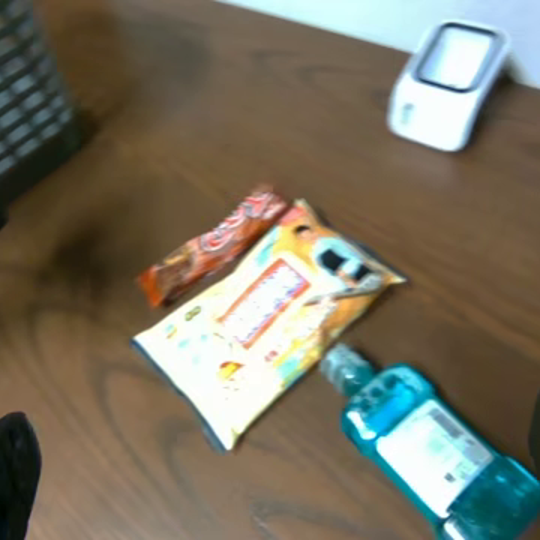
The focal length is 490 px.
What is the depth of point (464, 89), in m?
0.508
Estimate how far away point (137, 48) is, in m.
0.771
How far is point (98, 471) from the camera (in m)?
0.402
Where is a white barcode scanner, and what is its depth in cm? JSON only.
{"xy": [455, 66], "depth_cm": 52.0}
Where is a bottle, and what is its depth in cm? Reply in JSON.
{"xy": [474, 492], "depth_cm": 32.2}
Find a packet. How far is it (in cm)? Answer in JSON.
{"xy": [234, 345], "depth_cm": 41.8}
